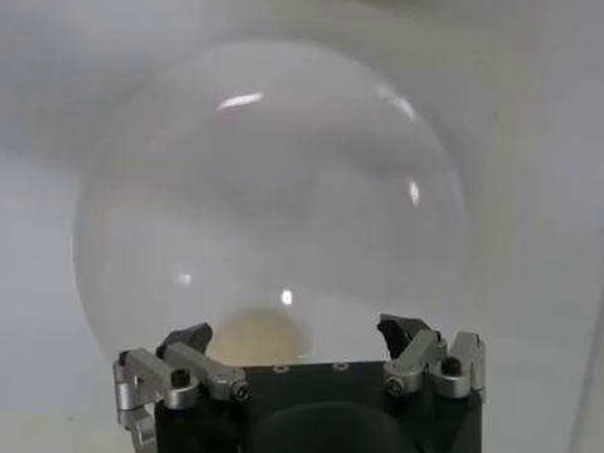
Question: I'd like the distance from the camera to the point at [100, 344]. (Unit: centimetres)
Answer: 32.4 cm

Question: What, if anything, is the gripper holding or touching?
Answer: The gripper's fingers are open and it doesn't appear to be holding anything.

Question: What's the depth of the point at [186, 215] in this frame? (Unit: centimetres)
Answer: 33.4 cm

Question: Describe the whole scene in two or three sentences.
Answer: A black gripper with two silver-jointed fingers reaches in from the bottom edge over a large, shiny, round white dish. A blurry, rounded, pale tan object sits near the lower part of the dish, partly hidden by the gripper. The surroundings are pale white and grey.

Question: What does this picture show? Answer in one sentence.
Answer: It shows a robot gripper above a glossy white round dish with a pale tan, rounded object near its lower edge.

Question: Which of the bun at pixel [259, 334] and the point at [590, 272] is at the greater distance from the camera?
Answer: the point at [590, 272]

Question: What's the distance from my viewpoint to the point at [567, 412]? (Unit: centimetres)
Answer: 41.2 cm

